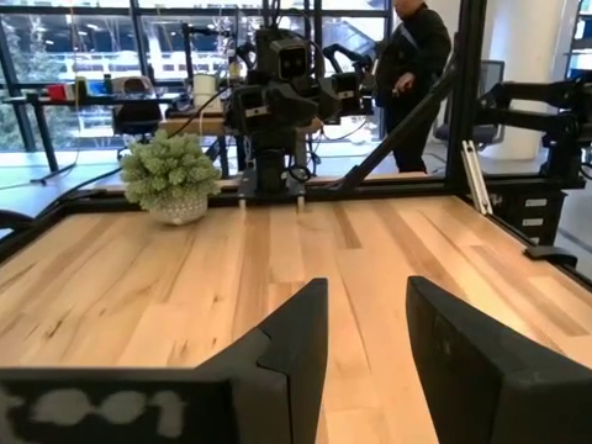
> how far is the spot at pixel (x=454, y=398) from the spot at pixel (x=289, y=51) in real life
561 mm
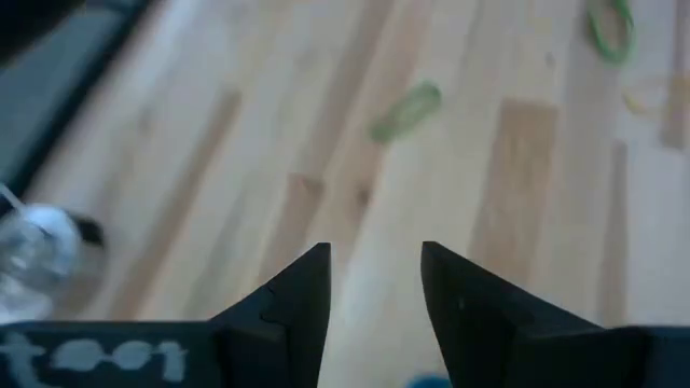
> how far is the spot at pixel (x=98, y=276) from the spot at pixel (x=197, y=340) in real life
381 mm
